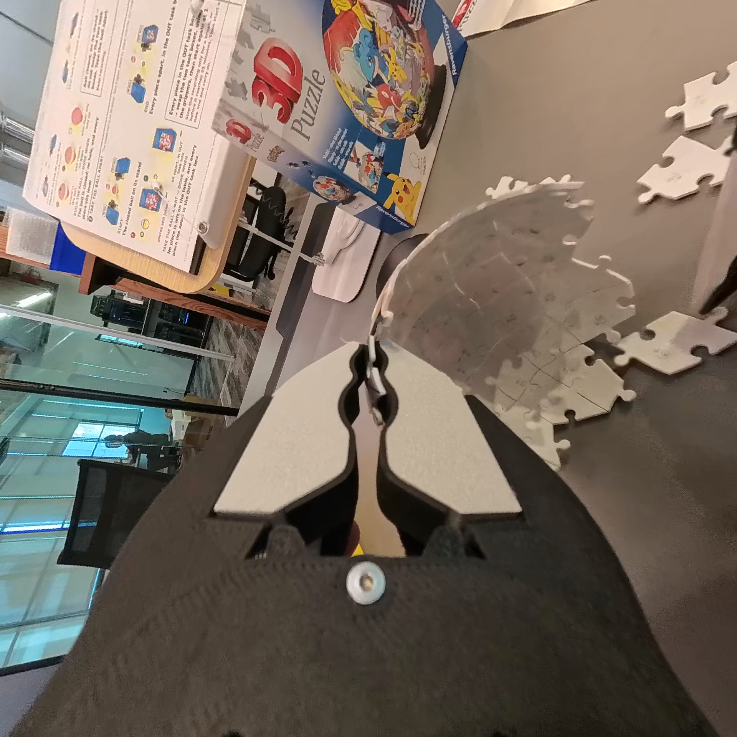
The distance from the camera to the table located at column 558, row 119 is 21.5 centimeters.
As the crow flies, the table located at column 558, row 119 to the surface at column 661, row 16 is 5.9 centimeters.
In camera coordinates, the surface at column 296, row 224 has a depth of 295.7 centimeters.
